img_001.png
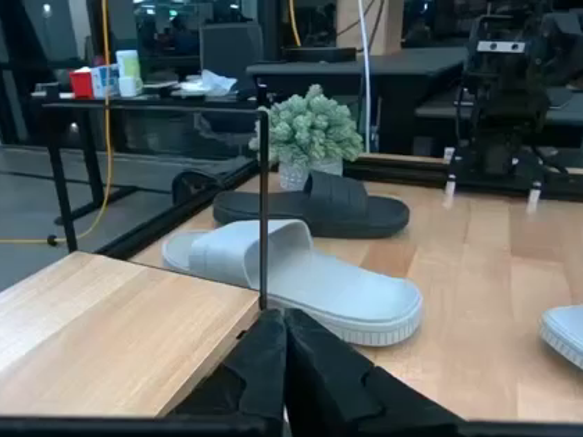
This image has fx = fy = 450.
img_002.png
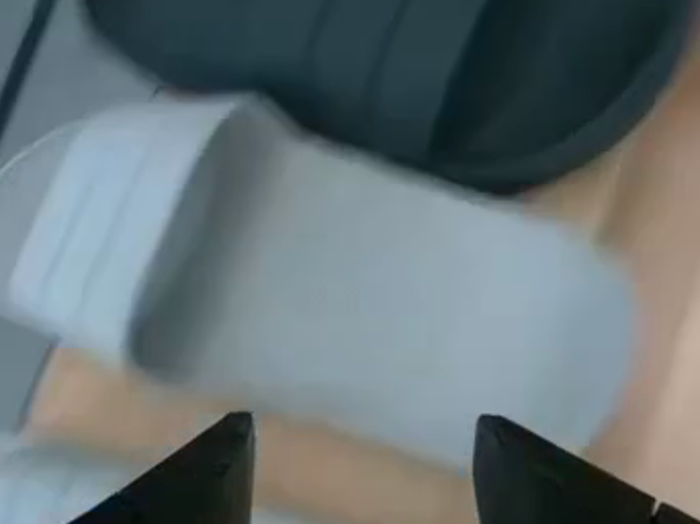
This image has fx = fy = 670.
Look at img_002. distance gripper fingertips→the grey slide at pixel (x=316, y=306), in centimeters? 11.3 centimetres
